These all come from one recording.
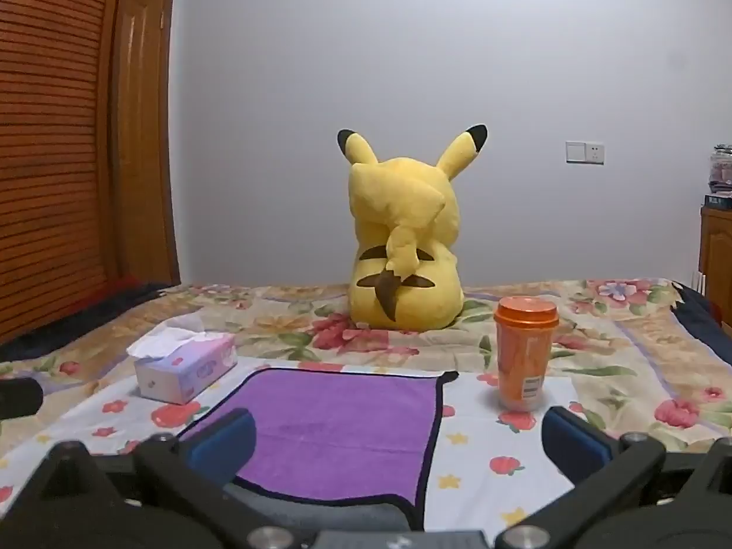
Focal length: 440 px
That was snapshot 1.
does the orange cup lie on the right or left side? right
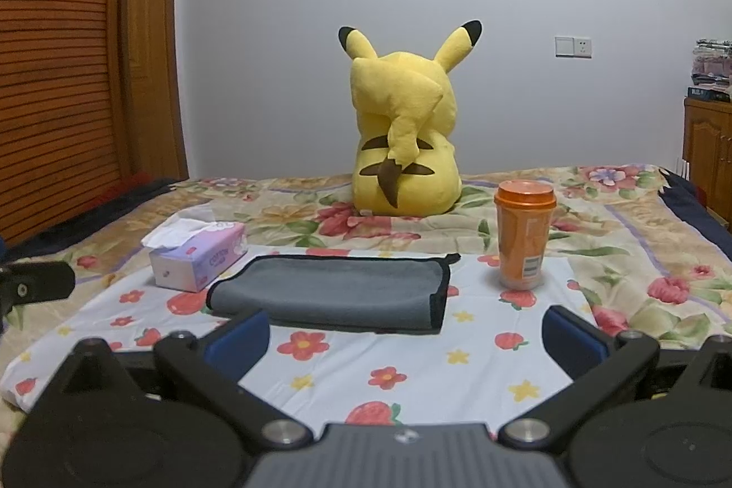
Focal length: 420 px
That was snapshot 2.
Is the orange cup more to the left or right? right
